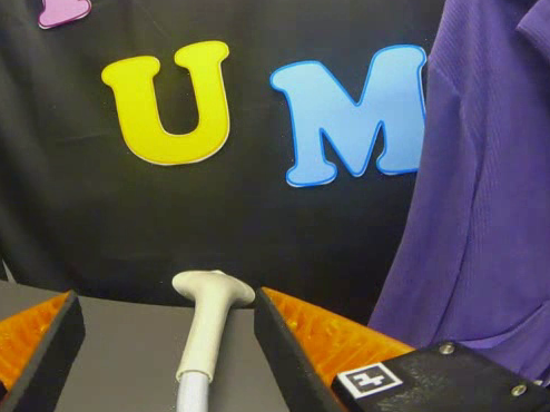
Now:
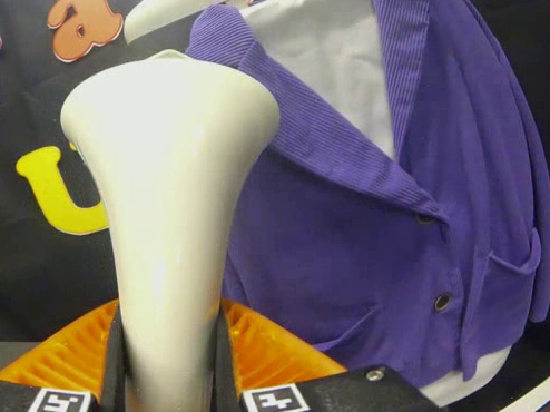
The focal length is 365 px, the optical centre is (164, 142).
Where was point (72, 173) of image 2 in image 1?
[170, 91]
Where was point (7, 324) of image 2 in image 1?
[47, 261]
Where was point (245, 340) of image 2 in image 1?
on the gripper
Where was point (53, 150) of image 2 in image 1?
[152, 62]
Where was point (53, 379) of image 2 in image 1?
on the gripper
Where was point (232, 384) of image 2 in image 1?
on the gripper
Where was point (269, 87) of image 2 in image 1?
out of view
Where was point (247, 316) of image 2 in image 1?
on the gripper
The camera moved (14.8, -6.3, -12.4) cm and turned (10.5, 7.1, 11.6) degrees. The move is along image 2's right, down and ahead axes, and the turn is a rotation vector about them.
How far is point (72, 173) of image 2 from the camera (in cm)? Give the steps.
Same point in image 1: (170, 91)
Lens distortion: too large to triangulate
Depth by eye ≈ 96.0 cm
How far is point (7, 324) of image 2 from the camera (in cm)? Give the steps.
Same point in image 1: (47, 261)
Lens distortion: too large to triangulate
Depth by eye ≈ 93.7 cm
